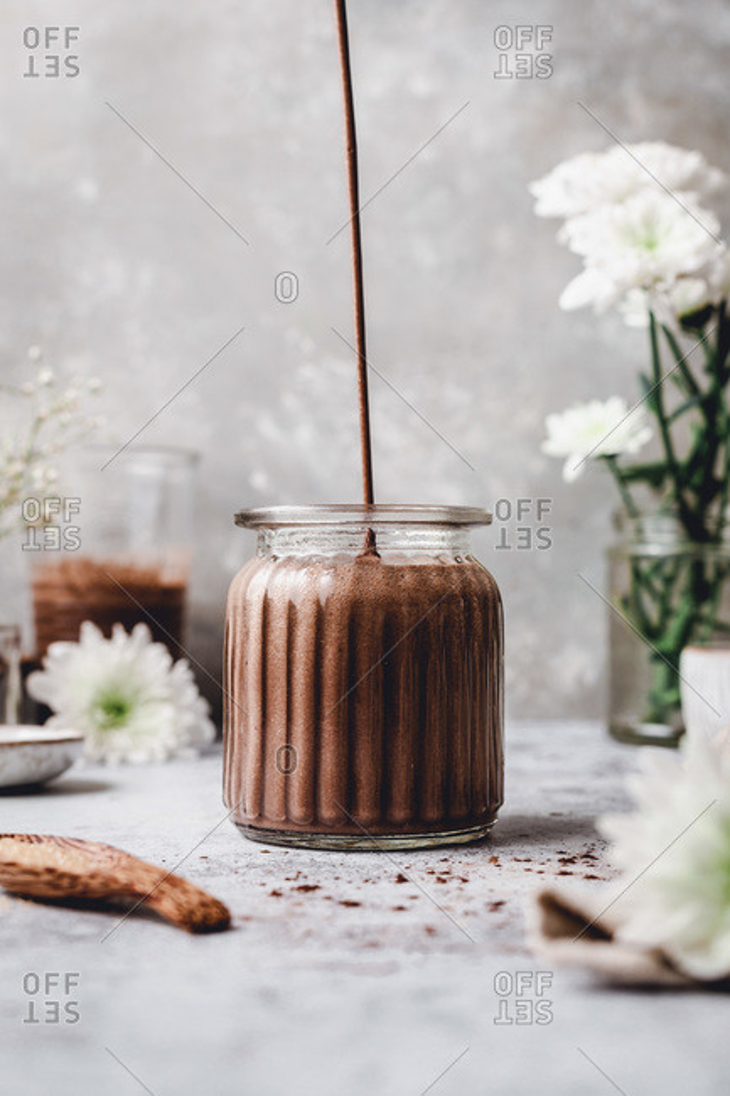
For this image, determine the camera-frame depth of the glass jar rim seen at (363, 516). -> approximately 573 millimetres
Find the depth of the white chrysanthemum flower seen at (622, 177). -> approximately 751 millimetres
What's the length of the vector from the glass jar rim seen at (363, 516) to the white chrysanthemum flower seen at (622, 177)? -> approximately 253 millimetres
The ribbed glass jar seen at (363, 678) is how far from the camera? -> approximately 558 millimetres
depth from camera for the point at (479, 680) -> approximately 577 millimetres
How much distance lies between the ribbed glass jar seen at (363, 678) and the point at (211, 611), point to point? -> approximately 332 millimetres
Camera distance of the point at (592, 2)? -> approximately 894 millimetres
